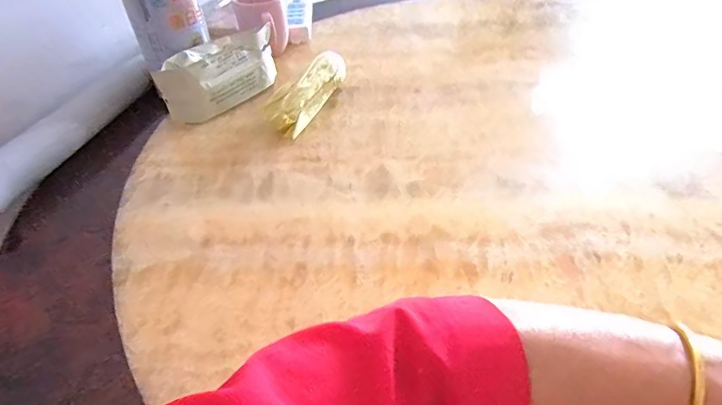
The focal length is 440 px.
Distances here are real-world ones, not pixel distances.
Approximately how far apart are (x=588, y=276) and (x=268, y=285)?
0.277 metres

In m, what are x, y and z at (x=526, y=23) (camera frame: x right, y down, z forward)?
(0.313, -0.340, 0.832)

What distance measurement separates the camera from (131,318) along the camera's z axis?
362 millimetres

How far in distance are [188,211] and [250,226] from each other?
78 millimetres

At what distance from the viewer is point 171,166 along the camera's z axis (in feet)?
1.739

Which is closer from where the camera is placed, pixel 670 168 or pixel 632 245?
pixel 632 245

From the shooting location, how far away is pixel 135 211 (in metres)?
0.467

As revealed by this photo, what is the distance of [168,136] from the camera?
571 mm

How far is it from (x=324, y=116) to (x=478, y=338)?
45.6 cm

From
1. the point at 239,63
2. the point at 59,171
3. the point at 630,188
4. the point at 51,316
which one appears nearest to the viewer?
the point at 51,316

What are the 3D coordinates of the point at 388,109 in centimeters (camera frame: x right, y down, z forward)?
(3.9, -13.1, 61.2)

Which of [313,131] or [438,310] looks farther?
[313,131]

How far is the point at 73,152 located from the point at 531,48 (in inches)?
27.93

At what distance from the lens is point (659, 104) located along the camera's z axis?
60.3cm

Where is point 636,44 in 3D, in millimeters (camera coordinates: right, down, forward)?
(469, -269, 750)

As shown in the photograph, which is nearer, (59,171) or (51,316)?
(51,316)

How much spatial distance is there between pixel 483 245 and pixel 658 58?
53.3cm

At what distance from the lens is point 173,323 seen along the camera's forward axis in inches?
14.28

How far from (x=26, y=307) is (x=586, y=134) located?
0.618 m

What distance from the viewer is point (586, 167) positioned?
497 mm

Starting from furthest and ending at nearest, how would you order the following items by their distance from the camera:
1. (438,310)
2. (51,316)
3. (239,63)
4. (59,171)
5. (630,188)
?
1. (239,63)
2. (59,171)
3. (630,188)
4. (51,316)
5. (438,310)

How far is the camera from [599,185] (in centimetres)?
47.3

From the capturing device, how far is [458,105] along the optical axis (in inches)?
23.92
